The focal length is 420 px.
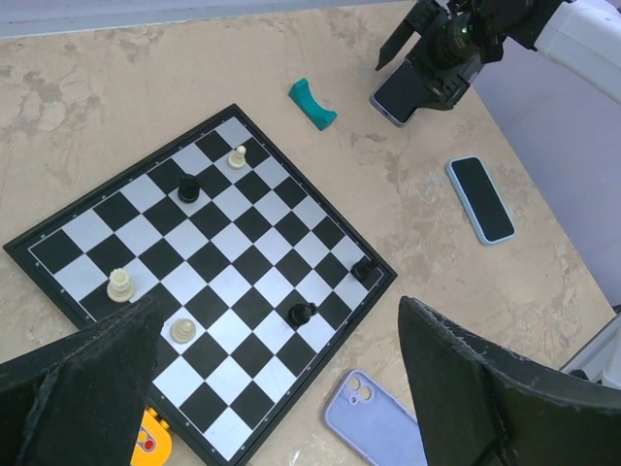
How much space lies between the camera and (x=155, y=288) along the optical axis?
42.9 centimetres

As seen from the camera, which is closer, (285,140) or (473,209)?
(285,140)

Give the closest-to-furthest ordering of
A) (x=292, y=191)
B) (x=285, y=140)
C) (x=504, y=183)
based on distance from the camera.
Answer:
(x=292, y=191) < (x=285, y=140) < (x=504, y=183)

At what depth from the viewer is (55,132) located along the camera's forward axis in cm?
46.8

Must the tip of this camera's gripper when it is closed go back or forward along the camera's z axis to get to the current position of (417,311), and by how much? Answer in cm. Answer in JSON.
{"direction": "back", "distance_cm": 2.2}

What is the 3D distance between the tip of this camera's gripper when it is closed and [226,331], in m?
0.315

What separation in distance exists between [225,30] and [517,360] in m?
0.648

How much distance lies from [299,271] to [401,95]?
1.243ft

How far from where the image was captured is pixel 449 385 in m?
0.098

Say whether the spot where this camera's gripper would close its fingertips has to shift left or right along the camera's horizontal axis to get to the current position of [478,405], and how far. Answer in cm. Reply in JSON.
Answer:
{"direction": "right", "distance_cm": 4.5}

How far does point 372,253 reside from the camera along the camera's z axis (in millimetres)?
552

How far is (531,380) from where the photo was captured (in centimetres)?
7.7

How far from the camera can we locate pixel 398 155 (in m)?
0.663

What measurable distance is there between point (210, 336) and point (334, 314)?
0.489 feet

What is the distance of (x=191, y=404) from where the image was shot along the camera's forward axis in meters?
0.404

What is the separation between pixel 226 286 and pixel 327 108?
1.091 feet

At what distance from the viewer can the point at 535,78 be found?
2.420 feet

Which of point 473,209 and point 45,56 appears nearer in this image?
point 45,56

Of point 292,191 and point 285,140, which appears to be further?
point 285,140

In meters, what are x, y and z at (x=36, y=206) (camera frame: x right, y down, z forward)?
(-0.290, -0.028, 0.432)

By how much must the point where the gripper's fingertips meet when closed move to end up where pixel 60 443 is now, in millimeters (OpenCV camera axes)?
(-40, 17, -66)

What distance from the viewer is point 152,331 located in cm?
13.5

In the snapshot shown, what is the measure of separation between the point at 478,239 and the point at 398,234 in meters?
0.153

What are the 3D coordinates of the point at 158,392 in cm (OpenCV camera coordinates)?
(-14.7, 15.4, 39.7)

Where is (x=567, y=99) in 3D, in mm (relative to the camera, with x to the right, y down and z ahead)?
(433, -225, 707)

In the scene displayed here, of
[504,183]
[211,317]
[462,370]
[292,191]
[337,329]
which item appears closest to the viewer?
[462,370]

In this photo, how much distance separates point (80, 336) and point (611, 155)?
810 millimetres
